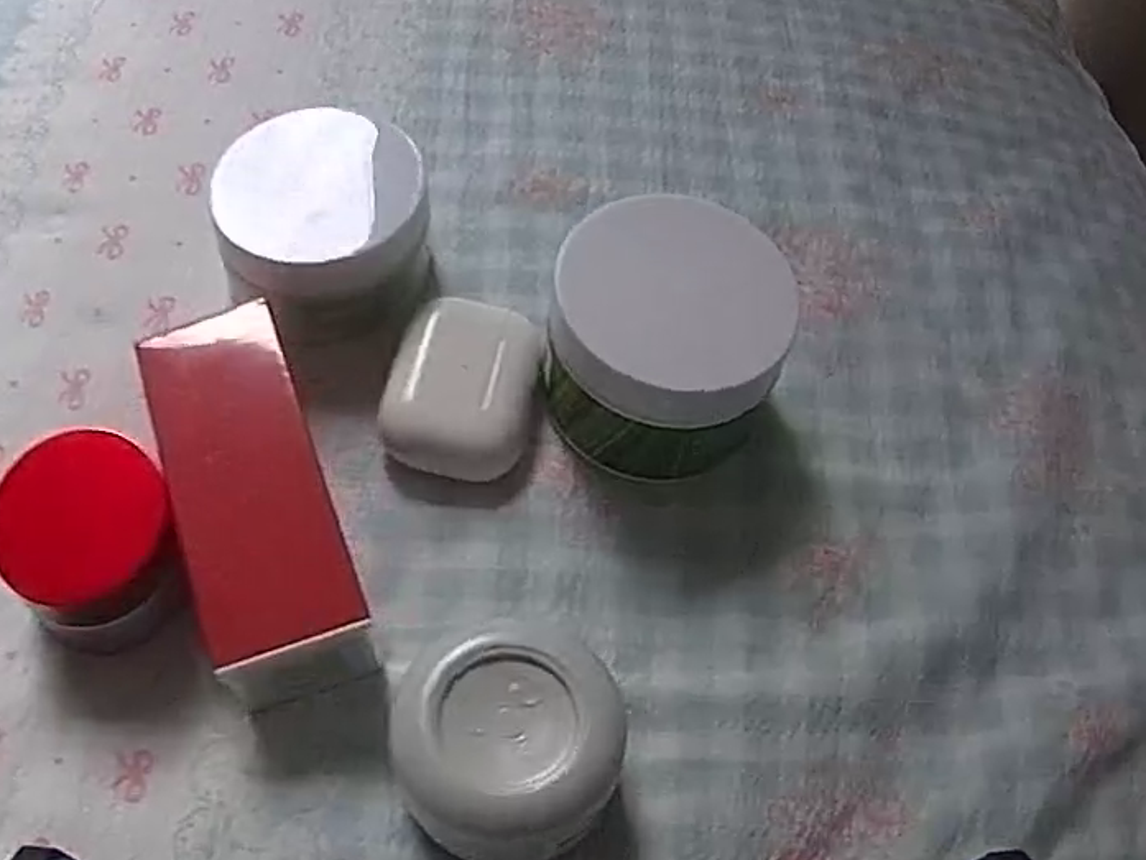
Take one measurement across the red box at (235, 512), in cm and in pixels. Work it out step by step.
Actual size ≈ 4.1 cm
Endpoints: (176, 532), (325, 483)
Size in the image = √((325 - 176)² + (532 - 483)²) = 157 px
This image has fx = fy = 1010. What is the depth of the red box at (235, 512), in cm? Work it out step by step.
Depth = focal length × actual size / size in the image = 1010 × 4.1 / 157 = 26.4 cm
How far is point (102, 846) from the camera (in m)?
0.251
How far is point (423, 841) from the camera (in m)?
0.258
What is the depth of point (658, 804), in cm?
26.2
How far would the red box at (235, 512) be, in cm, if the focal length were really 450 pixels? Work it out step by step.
Depth = focal length × actual size / size in the image = 450 × 4.1 / 157 = 11.8 cm
